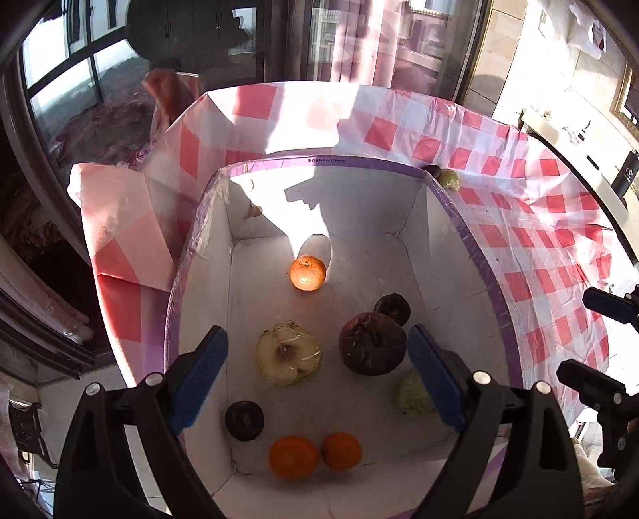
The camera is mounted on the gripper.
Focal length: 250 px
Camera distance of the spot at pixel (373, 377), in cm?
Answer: 24.0 centimeters
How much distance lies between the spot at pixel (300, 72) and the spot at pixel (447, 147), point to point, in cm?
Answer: 32.8 centimeters
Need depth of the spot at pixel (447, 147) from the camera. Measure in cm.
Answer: 42.6 centimeters
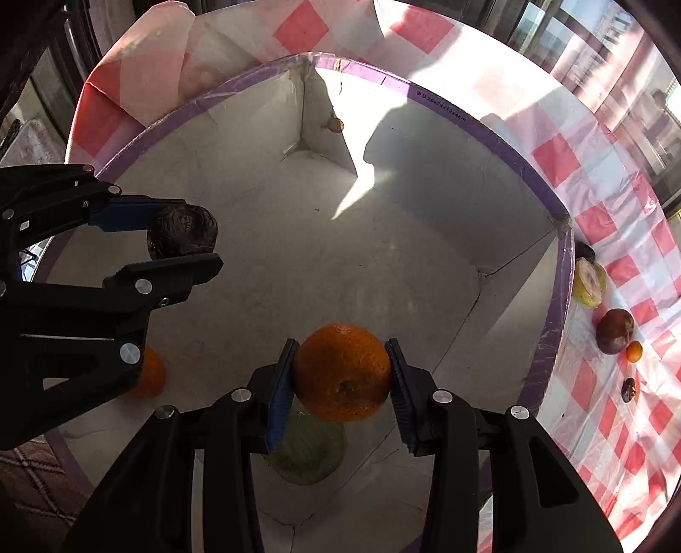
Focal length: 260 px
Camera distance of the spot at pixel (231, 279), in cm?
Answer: 20.7 centimeters
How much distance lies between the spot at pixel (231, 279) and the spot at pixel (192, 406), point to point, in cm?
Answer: 11.3 centimeters
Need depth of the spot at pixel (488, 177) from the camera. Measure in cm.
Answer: 16.1 centimeters
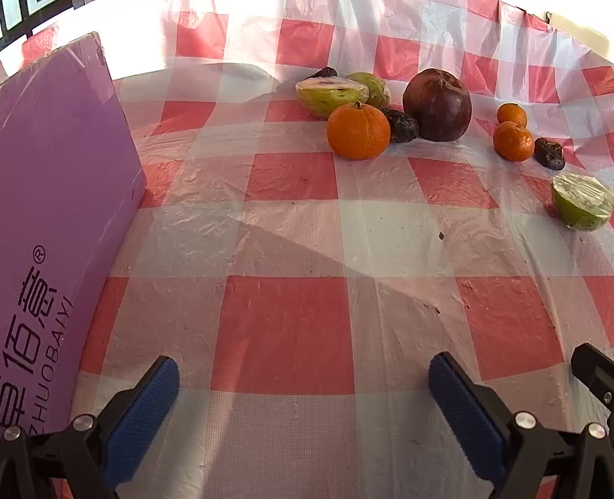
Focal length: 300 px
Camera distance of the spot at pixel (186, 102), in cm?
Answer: 27.7 centimeters
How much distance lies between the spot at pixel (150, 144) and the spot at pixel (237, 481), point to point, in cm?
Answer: 26.6 centimeters
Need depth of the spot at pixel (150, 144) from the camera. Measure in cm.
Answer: 23.8 centimeters
